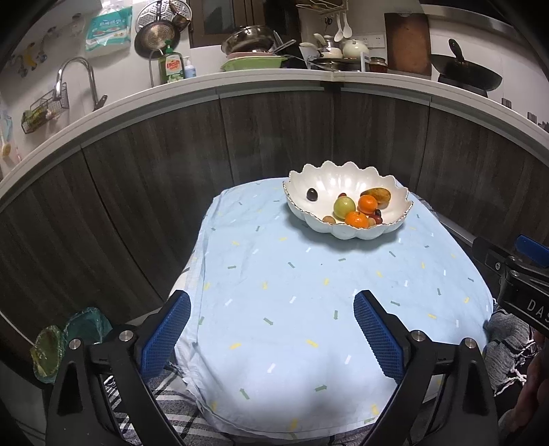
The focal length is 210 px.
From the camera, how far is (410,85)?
38.4 centimetres

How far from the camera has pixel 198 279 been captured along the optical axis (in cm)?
34.1

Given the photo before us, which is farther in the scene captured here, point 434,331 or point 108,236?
point 108,236

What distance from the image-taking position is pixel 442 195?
1.557 feet

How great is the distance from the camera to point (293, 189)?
47.2 cm

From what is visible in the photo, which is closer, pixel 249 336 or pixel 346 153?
pixel 249 336

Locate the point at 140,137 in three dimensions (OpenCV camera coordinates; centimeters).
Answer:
(-34.0, -24.7, 42.6)

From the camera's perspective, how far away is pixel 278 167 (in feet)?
2.359

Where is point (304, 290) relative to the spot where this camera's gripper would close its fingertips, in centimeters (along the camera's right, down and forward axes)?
(5.0, 5.4, 18.5)

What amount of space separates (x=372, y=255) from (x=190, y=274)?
33.1cm

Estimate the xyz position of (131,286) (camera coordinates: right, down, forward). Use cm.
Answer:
(-50.1, 19.4, 61.6)

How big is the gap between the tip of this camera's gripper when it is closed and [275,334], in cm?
16.5

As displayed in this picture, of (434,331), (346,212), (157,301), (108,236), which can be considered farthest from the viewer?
(157,301)

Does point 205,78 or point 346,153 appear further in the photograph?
point 346,153

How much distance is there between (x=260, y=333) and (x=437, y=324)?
0.269m

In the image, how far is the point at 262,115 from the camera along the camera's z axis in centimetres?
58.0

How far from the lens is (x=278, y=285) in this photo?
326 millimetres

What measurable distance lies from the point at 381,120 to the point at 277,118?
348 mm

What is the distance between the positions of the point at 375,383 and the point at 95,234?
728 mm

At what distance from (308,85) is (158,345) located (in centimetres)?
78.7

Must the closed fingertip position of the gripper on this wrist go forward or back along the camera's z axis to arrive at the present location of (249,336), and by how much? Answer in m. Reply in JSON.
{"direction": "forward", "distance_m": 0.129}

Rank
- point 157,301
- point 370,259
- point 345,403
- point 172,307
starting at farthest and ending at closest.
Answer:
point 157,301, point 370,259, point 345,403, point 172,307

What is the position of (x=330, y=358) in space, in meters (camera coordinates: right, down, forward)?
(0.073, 0.158, 0.224)

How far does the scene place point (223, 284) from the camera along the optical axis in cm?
33.2

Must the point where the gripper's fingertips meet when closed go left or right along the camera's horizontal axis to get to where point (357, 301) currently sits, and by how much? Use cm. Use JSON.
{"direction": "right", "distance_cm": 4.7}

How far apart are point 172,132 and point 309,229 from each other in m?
0.432

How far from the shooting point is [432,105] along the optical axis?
1.232 ft
